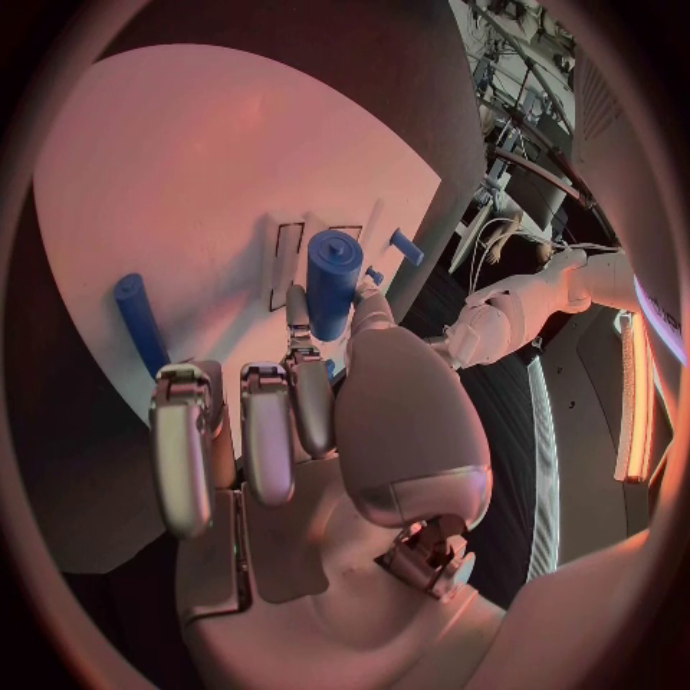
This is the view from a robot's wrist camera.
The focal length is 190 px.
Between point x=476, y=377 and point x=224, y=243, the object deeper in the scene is point x=476, y=377.
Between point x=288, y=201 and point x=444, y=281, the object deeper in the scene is point x=444, y=281.
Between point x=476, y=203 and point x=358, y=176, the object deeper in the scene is point x=476, y=203.
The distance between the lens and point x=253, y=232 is 100 mm.
